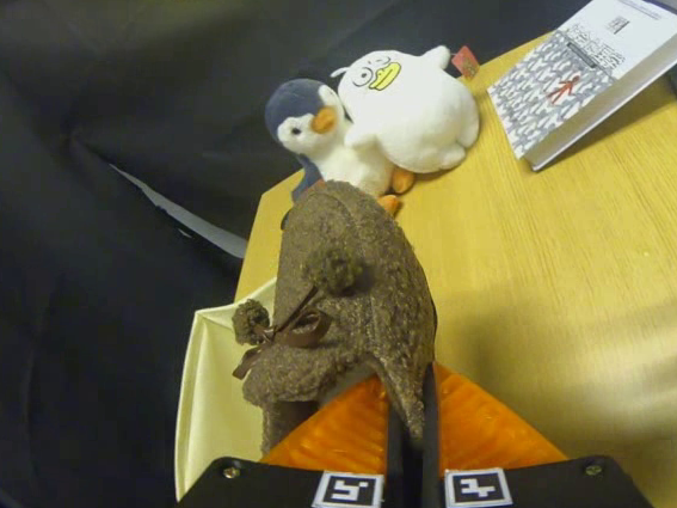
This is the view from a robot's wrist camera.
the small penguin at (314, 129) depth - 45.0 cm
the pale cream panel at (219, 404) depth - 36.0 cm
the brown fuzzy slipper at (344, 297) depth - 14.3 cm
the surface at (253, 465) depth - 8.0 cm
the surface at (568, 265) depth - 32.1 cm
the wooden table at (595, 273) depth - 29.8 cm
